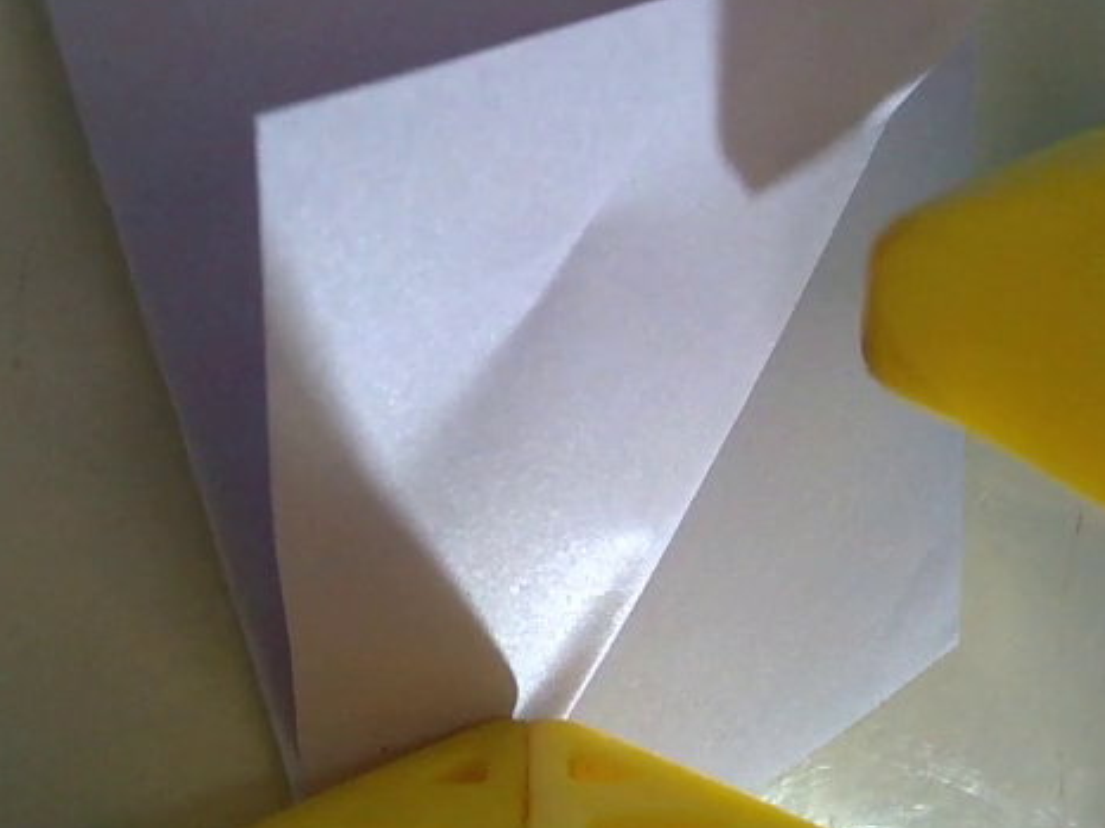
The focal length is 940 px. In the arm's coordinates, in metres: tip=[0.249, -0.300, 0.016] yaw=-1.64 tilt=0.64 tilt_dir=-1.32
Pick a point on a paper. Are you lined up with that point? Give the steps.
Paper: pixel (544, 245)
Spot straight below the gripper: (518, 763)
Error right in the picture ≈ 0.003 m
Error up in the picture ≈ 0.051 m
Picture right, in the arm's axes = (cos(yaw), sin(yaw)) = (cos(-1.64), sin(-1.64)) = (-0.069, -0.998)
Picture up, in the arm's axes = (-sin(yaw), cos(yaw)) = (0.998, -0.069)
Move = error right × picture right + error up × picture up = 0.003 × (-0.069, -0.998) + 0.051 × (0.998, -0.069) = (0.051, -0.007) m
Goal = tip + move = (0.249, -0.300) + (0.051, -0.007) = (0.300, -0.307) m
Distance to move = √(0.051² + (-0.007)²) = 0.051 m
Lined up (within 0.02 m)? 0.051 ≥ 0.02, so no
